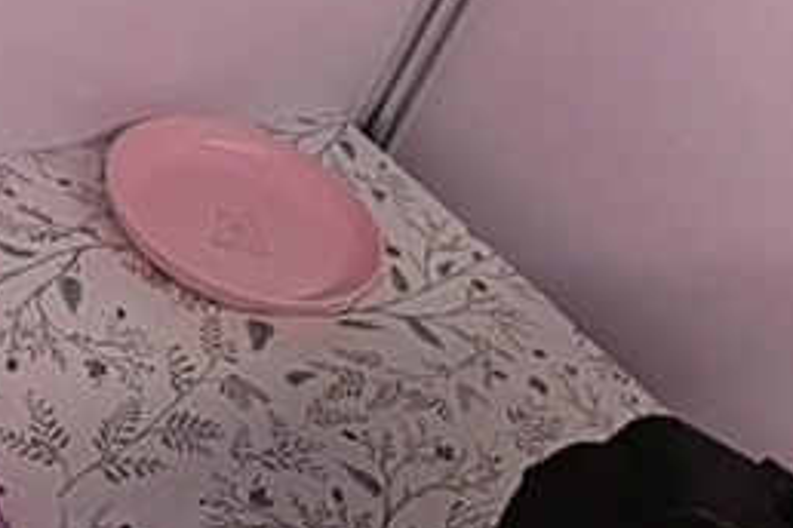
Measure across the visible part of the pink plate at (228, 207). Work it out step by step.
Actual span ≈ 19.5 cm
Opposite edges: (111, 146), (367, 288)
Apparent span = √((367 − 111)² + (288 − 146)²) = 293 px
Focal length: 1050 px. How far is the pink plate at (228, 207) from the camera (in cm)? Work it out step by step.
Depth = focal length × actual span ÷ apparent span = 1050 × 19.5 ÷ 293 = 69.9 cm
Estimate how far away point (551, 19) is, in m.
0.825
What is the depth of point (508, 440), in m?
0.673
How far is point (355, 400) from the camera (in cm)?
62.3
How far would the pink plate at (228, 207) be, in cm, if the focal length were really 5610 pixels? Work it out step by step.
Depth = focal length × actual span ÷ apparent span = 5610 × 19.5 ÷ 293 = 373.4 cm
